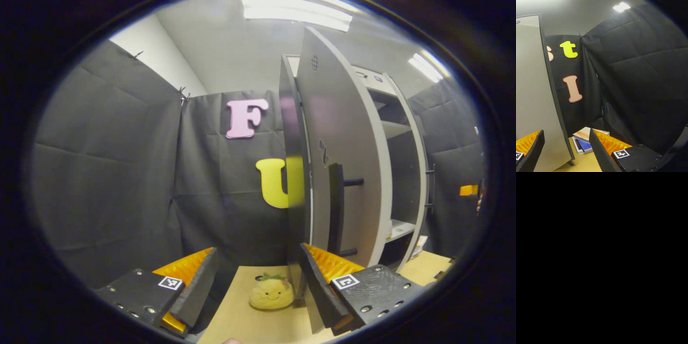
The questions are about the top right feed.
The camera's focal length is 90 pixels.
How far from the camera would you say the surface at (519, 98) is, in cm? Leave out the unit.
19.3
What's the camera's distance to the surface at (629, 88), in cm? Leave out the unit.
84.1
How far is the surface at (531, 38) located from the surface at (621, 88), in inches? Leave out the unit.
33.5
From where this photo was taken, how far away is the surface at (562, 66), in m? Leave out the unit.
0.887
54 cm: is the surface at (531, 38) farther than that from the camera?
Nope.
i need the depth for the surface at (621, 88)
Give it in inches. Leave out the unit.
36.2
